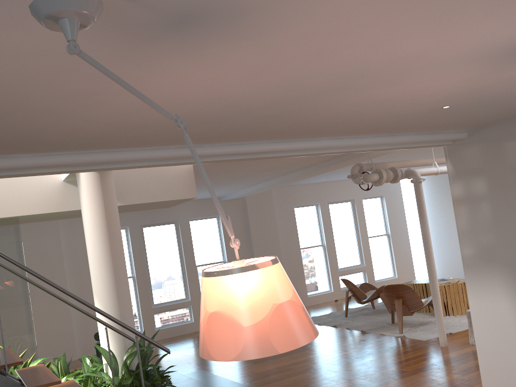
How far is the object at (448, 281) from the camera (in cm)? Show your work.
Edges: (438, 281), (458, 280)
Actual span ≈ 35.0 cm
Apparent span = √((458 − 438)² + (281 − 280)²) = 20 px
Focal length ≈ 530 px
Distance = focal length × actual span ÷ apparent span = 530 × 35.0 ÷ 20 = 927.5 cm
